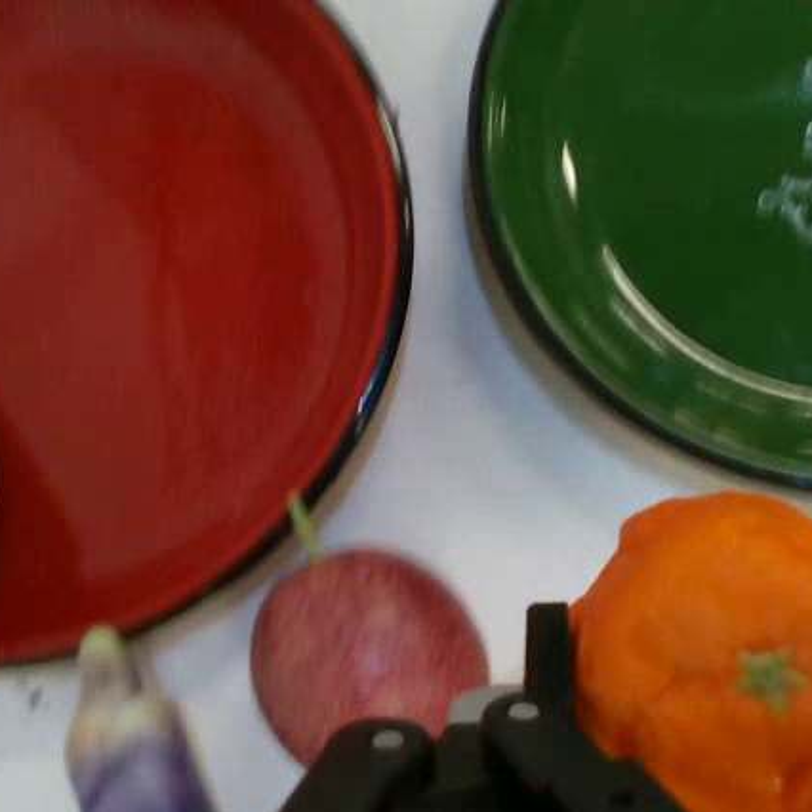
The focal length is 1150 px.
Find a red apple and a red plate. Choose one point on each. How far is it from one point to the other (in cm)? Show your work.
Red apple: pixel (365, 649), depth: about 28.8 cm
Red plate: pixel (161, 323), depth: about 36.7 cm
Difference across the image: about 11.8 cm
Depth difference = 36.7 - 28.8 = 7.9 cm
Total distance = sqrt(difference across the image^2 + depth difference^2) = sqrt(11.8^2 + 7.9^2) = 14.2 cm
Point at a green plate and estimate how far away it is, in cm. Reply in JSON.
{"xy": [809, 229], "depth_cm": 34.8}
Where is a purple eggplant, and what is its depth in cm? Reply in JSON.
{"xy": [145, 803], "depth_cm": 30.2}
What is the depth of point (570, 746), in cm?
12.4
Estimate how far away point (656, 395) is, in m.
0.327
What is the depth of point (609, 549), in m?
0.340
